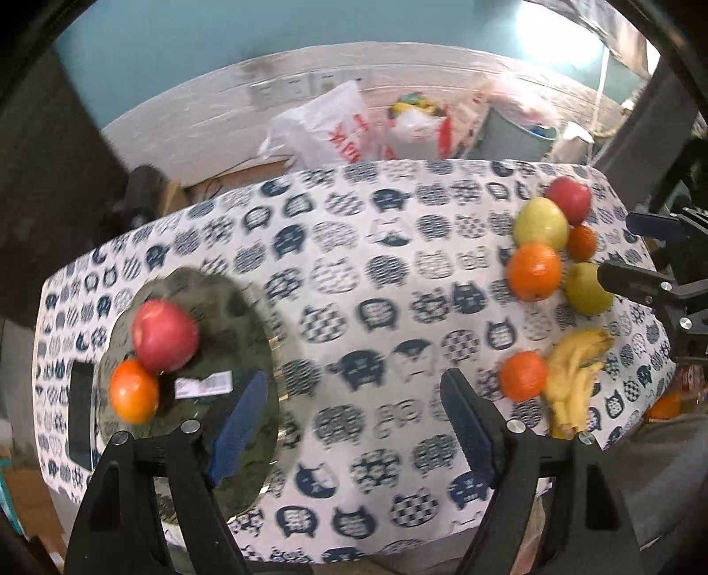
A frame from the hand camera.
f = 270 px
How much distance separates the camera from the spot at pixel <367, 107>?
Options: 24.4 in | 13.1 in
24.4 in
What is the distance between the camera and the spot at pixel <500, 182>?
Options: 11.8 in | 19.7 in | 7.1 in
11.8 in
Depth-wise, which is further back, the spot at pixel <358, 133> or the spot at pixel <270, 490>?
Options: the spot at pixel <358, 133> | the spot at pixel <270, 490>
the spot at pixel <358, 133>
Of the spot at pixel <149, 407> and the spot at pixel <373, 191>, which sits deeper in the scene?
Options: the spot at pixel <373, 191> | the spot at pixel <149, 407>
the spot at pixel <373, 191>
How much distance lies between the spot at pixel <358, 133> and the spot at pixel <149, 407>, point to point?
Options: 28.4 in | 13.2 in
28.4 in
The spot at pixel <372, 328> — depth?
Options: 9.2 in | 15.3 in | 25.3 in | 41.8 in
9.2 in
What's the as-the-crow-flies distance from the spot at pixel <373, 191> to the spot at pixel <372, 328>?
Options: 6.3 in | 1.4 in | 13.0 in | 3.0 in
6.3 in
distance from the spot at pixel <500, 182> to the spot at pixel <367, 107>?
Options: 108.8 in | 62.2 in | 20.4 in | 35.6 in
20.4 in
